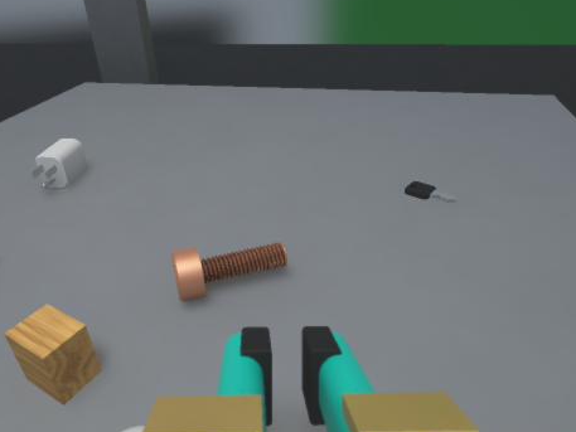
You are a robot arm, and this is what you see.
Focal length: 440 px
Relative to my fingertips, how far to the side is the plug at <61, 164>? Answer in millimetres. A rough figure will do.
177 mm to the left

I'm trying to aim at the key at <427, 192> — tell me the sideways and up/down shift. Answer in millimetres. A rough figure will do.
132 mm to the right, 44 mm up

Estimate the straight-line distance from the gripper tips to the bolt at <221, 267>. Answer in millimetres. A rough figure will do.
about 130 mm

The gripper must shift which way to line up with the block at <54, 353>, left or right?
left

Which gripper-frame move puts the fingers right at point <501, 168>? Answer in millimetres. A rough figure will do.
213 mm to the right, 64 mm up, 263 mm forward

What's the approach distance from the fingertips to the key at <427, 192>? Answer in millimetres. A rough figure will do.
about 224 mm

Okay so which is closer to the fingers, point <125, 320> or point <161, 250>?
point <125, 320>

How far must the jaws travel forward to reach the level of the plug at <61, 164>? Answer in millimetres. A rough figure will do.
about 260 mm

